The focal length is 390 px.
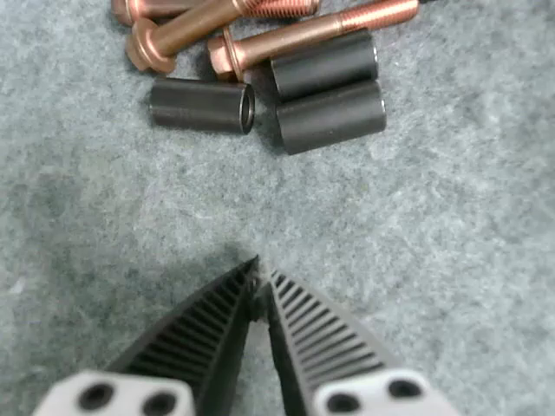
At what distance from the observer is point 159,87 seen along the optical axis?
13.6 cm

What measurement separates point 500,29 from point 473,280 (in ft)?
0.275

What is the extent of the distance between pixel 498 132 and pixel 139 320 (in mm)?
139

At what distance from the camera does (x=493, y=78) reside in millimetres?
129

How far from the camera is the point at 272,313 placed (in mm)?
107

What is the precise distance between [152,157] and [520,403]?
148 millimetres

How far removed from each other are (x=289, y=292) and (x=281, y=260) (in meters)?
0.027

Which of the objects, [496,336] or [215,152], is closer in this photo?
[496,336]

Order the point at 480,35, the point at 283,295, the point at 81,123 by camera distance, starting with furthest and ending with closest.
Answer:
the point at 81,123 > the point at 480,35 > the point at 283,295

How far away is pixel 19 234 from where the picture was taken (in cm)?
15.4

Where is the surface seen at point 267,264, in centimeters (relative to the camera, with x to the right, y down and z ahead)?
(-0.4, 2.0, 13.4)

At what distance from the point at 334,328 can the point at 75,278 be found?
0.105 meters

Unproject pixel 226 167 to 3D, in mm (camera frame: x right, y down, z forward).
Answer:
(-19, -14, 142)

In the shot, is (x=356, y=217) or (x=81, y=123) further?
(x=81, y=123)

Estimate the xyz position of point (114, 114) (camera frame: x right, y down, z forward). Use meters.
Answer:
(-0.064, -0.036, 0.152)

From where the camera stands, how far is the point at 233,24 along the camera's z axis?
0.147 m

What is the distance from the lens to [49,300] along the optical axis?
0.488ft

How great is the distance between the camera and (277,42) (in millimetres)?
134

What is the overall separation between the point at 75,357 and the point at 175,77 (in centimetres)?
11.1

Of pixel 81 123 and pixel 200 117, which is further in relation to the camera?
pixel 81 123

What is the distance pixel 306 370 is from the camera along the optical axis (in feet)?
0.262

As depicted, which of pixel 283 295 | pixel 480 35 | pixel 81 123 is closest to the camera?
pixel 283 295

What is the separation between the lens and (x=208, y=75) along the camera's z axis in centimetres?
14.7
